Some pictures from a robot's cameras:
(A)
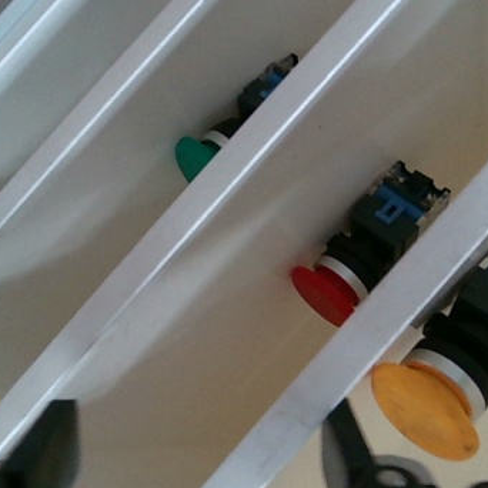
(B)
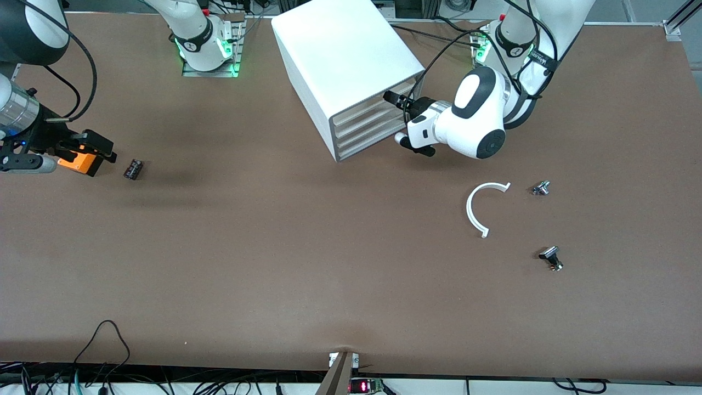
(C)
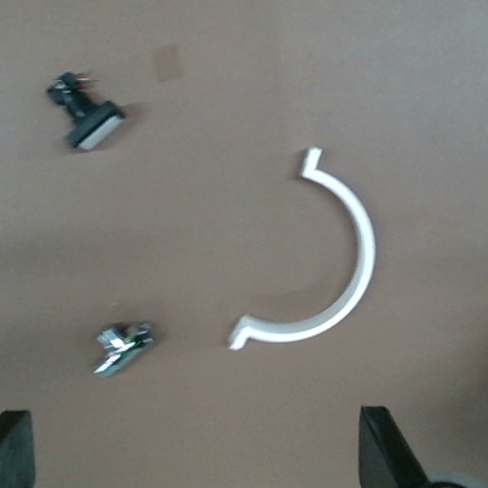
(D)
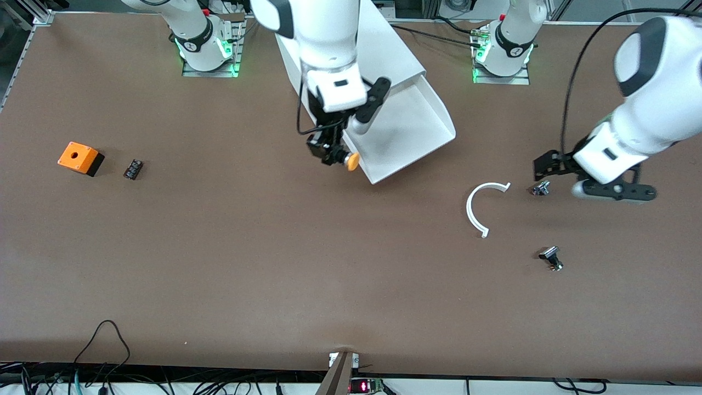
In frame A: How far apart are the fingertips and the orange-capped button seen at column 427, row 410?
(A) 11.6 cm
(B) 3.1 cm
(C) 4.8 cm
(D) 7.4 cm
(D) 7.4 cm

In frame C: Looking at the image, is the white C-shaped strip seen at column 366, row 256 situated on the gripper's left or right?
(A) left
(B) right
(B) right

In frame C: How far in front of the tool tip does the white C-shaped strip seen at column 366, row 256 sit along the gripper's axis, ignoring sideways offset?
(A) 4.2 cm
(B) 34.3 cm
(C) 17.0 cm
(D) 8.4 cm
(B) 34.3 cm

